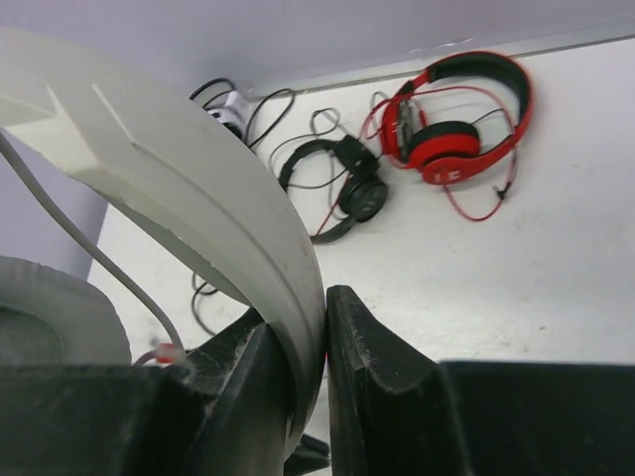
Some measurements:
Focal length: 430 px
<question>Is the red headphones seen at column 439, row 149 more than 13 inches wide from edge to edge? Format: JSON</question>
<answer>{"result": false}</answer>
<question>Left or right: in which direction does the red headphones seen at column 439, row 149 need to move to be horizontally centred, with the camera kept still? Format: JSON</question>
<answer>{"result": "left"}</answer>
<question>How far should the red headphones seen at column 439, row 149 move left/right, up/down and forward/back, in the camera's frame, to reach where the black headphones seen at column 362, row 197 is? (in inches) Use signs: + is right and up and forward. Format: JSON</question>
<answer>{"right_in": -3.3, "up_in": -2.1, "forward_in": 2.1}</answer>
